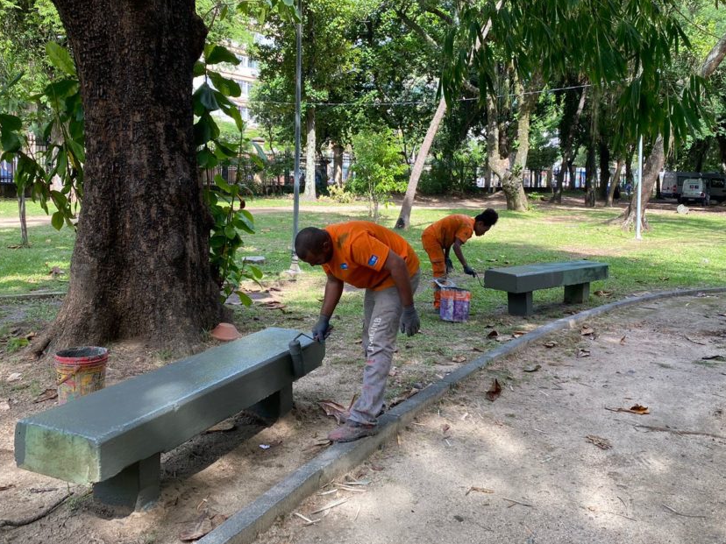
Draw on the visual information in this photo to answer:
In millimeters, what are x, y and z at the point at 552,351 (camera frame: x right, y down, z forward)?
(1876, 786, 6252)

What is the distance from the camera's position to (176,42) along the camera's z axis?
535 cm

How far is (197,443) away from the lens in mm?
3912

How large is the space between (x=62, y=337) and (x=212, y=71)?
2959mm

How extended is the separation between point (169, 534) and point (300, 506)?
2.11 feet

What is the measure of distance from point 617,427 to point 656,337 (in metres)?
2.89

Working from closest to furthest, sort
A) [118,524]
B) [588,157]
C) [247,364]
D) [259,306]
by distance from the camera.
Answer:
1. [118,524]
2. [247,364]
3. [259,306]
4. [588,157]

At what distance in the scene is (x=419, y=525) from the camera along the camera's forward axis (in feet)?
10.2

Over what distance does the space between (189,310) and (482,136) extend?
1584 inches

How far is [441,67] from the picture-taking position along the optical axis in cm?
425

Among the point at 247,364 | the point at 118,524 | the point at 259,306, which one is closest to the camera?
the point at 118,524

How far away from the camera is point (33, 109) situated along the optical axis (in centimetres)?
1535

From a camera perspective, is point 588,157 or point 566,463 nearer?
point 566,463

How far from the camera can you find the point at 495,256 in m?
12.9

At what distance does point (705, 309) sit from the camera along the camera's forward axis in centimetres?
834

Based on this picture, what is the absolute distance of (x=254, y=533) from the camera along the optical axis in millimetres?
2936

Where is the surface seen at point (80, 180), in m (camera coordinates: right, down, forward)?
(-2.79, -0.90, 6.22)

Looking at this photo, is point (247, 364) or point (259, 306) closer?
point (247, 364)

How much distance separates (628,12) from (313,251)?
2.49m

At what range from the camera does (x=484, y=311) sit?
25.9 feet

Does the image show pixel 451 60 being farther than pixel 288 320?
No

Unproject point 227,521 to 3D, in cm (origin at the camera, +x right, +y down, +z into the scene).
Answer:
(-61, 113, 291)

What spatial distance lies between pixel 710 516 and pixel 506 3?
3.02m
